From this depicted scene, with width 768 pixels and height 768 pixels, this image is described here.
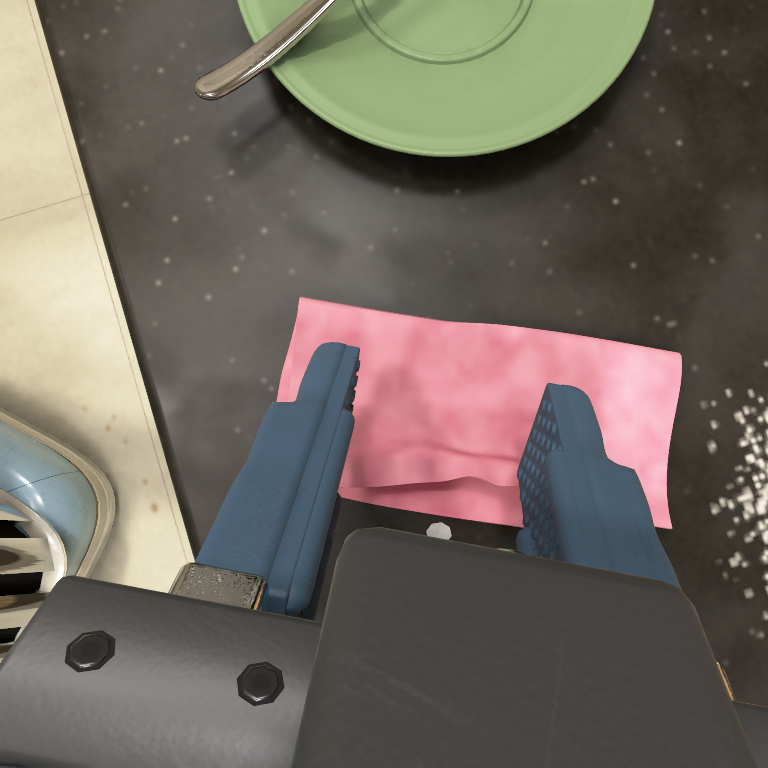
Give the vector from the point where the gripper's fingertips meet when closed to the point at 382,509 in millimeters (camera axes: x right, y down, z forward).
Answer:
(-15, 32, 35)

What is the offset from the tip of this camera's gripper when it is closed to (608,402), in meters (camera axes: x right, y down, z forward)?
(0.053, -0.001, 0.032)

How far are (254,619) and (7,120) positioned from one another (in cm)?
122.2

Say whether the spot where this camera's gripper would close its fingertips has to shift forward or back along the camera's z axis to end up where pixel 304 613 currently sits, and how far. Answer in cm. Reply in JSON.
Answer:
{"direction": "back", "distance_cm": 4.7}

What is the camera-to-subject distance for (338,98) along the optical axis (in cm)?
18.6

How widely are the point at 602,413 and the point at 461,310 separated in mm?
53

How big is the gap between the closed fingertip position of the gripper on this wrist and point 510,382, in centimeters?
4.1

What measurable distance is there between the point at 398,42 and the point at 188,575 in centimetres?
17.7

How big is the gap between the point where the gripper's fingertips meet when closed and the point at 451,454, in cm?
2.8

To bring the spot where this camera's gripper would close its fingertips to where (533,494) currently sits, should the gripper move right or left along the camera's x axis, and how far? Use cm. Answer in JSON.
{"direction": "right", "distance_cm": 1.9}

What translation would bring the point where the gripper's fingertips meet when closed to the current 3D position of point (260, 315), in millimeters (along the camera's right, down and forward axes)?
(-53, -28, 40)

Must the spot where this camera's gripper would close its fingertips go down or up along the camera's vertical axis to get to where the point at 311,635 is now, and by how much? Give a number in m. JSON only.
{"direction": "down", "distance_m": 0.021}

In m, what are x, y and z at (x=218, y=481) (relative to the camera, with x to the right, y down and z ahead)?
(-0.051, 0.030, 0.193)

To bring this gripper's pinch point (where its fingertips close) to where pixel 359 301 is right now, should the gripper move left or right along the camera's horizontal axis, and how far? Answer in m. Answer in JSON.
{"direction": "left", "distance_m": 0.022}

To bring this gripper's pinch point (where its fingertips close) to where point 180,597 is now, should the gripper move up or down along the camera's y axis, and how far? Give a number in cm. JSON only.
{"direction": "down", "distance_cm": 1.8}

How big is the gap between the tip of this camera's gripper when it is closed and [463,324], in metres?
0.04

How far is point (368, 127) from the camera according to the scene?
18.4 cm

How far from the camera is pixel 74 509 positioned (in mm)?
849

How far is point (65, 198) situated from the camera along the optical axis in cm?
102.0

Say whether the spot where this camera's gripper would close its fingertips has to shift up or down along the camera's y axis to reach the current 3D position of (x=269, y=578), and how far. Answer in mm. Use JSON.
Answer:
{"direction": "down", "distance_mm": 21}
